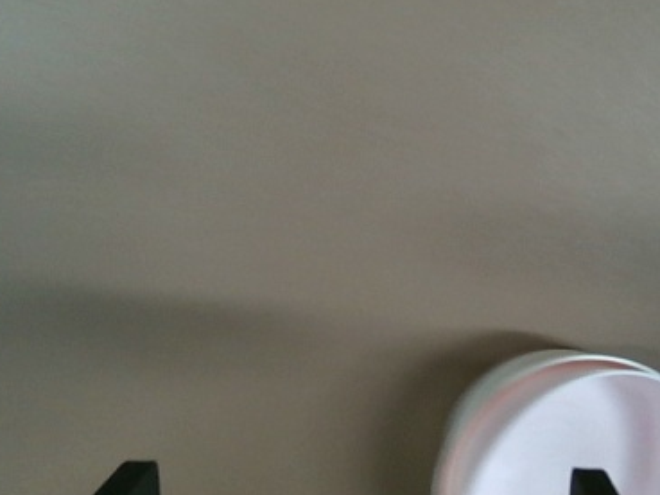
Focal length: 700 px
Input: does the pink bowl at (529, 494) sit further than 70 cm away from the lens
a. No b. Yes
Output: a
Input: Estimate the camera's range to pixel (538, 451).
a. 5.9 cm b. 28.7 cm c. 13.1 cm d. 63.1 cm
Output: b
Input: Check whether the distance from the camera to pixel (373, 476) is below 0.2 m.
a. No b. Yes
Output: a
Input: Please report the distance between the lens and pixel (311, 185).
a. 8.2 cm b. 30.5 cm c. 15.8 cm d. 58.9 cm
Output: b
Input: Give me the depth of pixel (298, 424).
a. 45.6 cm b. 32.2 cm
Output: b
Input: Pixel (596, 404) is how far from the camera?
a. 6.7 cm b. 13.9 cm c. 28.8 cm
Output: c
